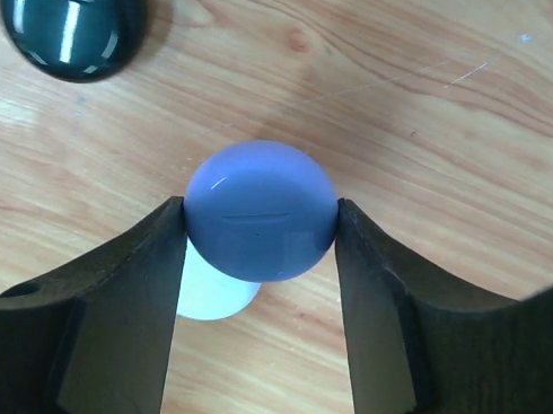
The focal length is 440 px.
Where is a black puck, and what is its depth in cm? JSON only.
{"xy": [70, 5], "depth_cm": 13.8}
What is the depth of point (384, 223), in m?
0.189
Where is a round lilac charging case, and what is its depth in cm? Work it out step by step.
Pixel: (261, 210)
Endpoints: (186, 224), (336, 199)
Apparent size = sqrt((336 - 186)^2 + (224 - 199)^2) = 152 px
Actual size: about 4.6 cm
Depth = focal length * actual size / apparent size = 440 * 4.6 / 152 = 13.3 cm
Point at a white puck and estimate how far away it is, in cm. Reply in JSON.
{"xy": [214, 294], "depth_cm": 18.2}
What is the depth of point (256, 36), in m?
0.161
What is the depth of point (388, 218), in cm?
18.8
